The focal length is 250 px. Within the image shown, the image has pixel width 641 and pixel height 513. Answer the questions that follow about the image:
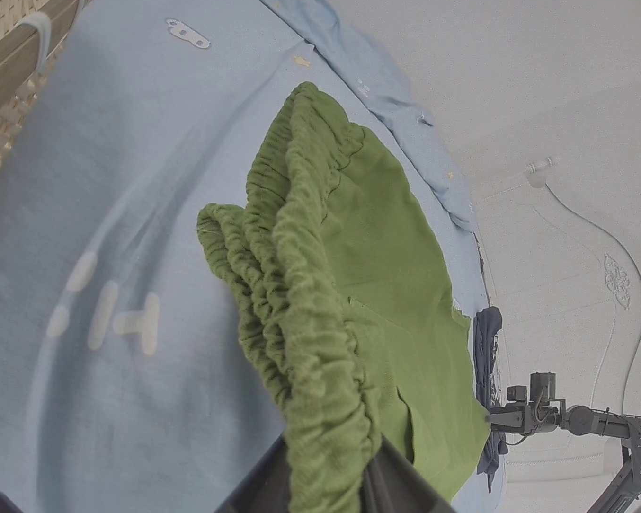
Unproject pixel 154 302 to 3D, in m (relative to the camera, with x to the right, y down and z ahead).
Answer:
(-0.072, 0.017, 0.094)

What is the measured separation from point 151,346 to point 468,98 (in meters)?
1.846

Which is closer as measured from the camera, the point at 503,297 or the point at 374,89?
the point at 374,89

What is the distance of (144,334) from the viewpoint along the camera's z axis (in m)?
0.086

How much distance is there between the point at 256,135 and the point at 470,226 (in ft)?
2.699

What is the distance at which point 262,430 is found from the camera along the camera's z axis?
104mm

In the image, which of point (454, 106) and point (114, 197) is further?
point (454, 106)

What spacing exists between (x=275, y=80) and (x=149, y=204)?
0.217m

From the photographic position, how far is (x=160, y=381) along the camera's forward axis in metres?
0.083

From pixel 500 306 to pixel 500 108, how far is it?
4.278 feet

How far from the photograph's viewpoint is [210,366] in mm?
101

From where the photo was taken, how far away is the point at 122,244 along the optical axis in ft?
0.297

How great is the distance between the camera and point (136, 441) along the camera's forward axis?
0.065 metres

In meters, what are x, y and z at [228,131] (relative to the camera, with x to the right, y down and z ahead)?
(-0.065, -0.090, 0.164)

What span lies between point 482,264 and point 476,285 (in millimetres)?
273

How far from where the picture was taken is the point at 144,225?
0.101 m

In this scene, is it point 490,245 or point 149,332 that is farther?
point 490,245

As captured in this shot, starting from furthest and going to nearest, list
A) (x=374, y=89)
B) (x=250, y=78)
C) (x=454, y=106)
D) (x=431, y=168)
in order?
1. (x=454, y=106)
2. (x=431, y=168)
3. (x=374, y=89)
4. (x=250, y=78)

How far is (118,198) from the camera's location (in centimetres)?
9.5

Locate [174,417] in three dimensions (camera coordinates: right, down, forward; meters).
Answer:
(-0.062, 0.064, 0.080)

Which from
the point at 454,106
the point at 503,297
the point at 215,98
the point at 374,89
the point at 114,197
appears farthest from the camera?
the point at 454,106

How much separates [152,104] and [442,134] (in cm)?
179.3

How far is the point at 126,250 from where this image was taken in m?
0.091
